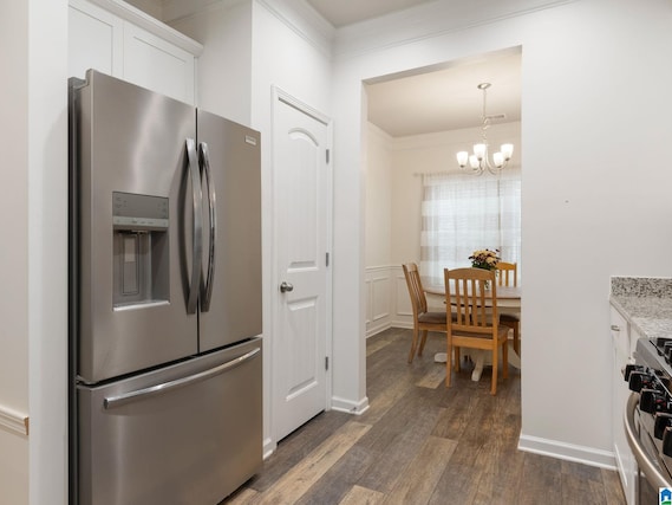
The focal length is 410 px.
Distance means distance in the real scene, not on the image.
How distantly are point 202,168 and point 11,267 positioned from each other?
0.77m

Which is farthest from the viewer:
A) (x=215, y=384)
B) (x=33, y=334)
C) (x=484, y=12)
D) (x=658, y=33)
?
(x=484, y=12)

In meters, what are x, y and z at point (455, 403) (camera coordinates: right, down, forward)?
(0.93, 1.18, 3.22)

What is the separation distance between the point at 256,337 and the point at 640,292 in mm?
2053

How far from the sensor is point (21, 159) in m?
1.31

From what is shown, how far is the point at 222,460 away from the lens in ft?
6.07

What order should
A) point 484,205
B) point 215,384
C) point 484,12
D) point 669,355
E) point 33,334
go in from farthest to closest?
point 484,205 → point 484,12 → point 215,384 → point 33,334 → point 669,355

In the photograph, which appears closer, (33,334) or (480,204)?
(33,334)

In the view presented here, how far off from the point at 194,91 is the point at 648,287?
2794 millimetres

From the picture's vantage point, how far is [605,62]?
228cm

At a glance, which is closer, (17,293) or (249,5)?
(17,293)

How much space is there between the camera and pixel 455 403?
322 cm

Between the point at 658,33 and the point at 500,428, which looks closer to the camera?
the point at 658,33

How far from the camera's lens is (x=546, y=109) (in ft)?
7.94

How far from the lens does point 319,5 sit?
2.73 m

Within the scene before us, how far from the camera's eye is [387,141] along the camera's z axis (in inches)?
241

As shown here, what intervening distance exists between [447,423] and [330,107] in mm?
2450

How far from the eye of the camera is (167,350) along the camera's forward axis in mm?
1577

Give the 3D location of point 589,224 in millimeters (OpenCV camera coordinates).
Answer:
(1424, -159, 2326)

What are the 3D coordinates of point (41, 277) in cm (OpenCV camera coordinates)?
(-97, 8, 132)

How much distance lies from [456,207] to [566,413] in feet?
12.6

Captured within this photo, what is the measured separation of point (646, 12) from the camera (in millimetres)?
2195

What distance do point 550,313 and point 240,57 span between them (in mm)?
2337
